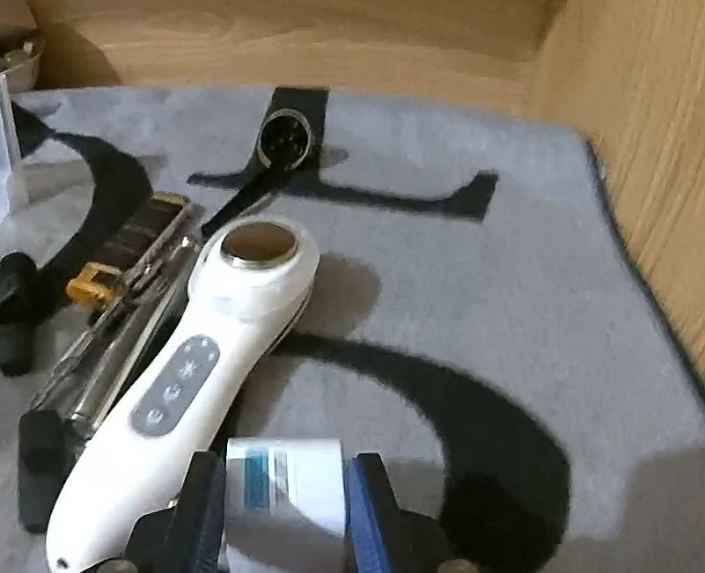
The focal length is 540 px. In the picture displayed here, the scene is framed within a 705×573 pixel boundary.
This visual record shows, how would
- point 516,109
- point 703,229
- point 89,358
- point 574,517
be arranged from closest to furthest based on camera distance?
point 574,517, point 89,358, point 703,229, point 516,109

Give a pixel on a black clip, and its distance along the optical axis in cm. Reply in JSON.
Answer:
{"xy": [12, 319], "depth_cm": 18.3}

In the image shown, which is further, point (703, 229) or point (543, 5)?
point (543, 5)

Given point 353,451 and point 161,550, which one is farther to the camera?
point 353,451

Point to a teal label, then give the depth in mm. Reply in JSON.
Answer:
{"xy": [258, 479], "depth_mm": 112}

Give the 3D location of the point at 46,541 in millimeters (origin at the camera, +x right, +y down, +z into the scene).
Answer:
(-83, 69, 119)

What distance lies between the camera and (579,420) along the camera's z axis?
189 millimetres

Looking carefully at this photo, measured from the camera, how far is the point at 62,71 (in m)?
0.417

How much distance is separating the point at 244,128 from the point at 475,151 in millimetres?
150

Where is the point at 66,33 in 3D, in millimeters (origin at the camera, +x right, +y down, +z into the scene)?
(-243, -232, 396)

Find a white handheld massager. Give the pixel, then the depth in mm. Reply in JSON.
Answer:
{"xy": [200, 372], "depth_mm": 166}

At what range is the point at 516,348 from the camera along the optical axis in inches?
8.49

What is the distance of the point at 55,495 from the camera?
139 mm

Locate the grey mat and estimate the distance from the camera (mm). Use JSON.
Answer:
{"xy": [605, 372], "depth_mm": 209}

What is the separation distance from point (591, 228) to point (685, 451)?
148mm

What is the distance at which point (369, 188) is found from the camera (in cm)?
30.2

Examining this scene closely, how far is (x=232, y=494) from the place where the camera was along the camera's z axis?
0.111 meters

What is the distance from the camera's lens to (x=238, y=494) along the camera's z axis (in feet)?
0.364

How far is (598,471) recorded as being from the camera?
0.171 m

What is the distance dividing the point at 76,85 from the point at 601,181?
0.434 m

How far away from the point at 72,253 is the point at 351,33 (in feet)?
0.975
